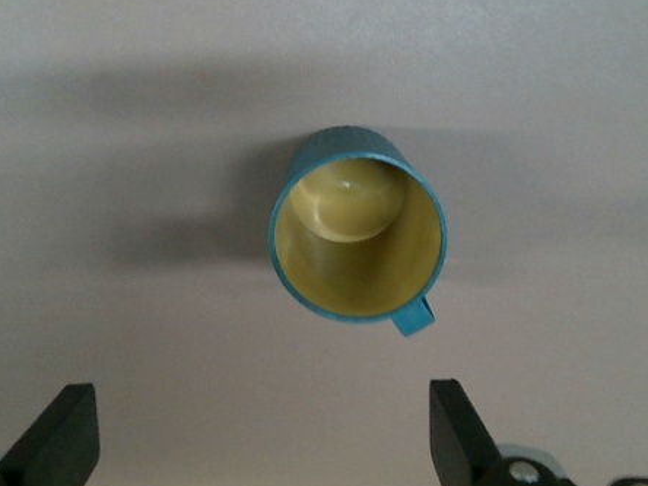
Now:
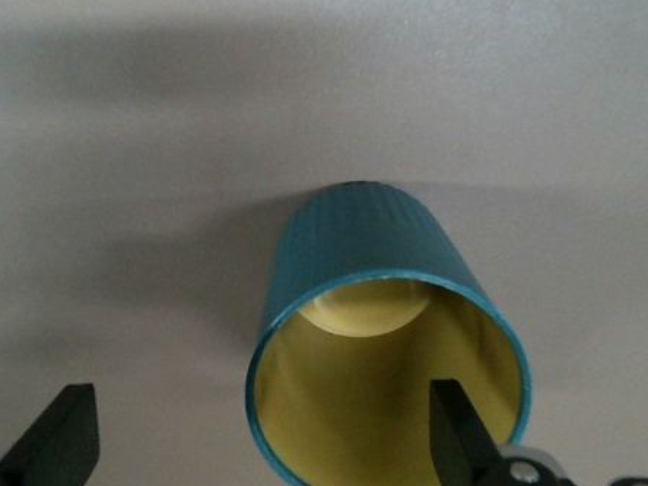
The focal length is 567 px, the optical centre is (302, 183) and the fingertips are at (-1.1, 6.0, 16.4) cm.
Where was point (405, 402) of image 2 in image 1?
[379, 272]
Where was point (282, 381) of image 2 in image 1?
[295, 251]
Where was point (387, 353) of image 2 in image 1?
[365, 247]
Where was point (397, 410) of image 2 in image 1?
[373, 276]
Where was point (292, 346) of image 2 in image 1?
[299, 240]
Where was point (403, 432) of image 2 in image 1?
[377, 285]
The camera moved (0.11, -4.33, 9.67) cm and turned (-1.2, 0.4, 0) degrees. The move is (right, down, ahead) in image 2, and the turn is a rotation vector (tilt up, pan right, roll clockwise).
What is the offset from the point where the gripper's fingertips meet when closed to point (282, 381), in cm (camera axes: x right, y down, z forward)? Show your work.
Same point in image 1: (295, 251)
Lens distortion: small
Without the rotation = (295, 251) rotated by (1.2, -0.4, 0) degrees = (291, 239)
Disparity in y = 239 - 381 = -142 px
Pixels from centre = 239 - 183 = 56 px
Depth = (focal length * move down - pixels from centre * move ahead) / disparity = (567 * (-4.33) - 56 * 9.67) / (-142) = (-2455.11 - 541.52) / (-142) = -2996.63 / (-142) = 21.1 cm
Right of the camera = (x - centre x) * depth / focal length = (282 - 302) * 21.1 / 567 = -0.7 cm
Down from the camera = (y - centre y) * depth / focal length = (381 - 183) * 21.1 / 567 = 7.4 cm
Offset = (right, down, depth) - fingertips = (-0.7, 7.4, 21.1) - (-1.1, 6.0, 16.4) = (0.4, 1.4, 4.7) cm
Between the fingers? no
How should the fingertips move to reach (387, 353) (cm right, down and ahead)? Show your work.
Same point in image 1: (365, 247)
Lens distortion: small
Without the rotation = (365, 247) rotated by (1.2, -0.4, 0) degrees = (361, 235)
Disparity in y = 235 - 353 = -118 px
Pixels from centre = 235 - 183 = 52 px
Depth = (focal length * move down - pixels from centre * move ahead) / disparity = (567 * (-4.33) - 52 * 9.67) / (-118) = (-2455.11 - 502.84) / (-118) = -2957.95 / (-118) = 25.1 cm
Right of the camera = (x - centre x) * depth / focal length = (387 - 302) * 25.1 / 567 = 3.8 cm
Down from the camera = (y - centre y) * depth / focal length = (353 - 183) * 25.1 / 567 = 7.5 cm
Offset = (right, down, depth) - fingertips = (3.8, 7.5, 25.1) - (-1.1, 6.0, 16.4) = (4.9, 1.5, 8.7) cm
Between the fingers? no
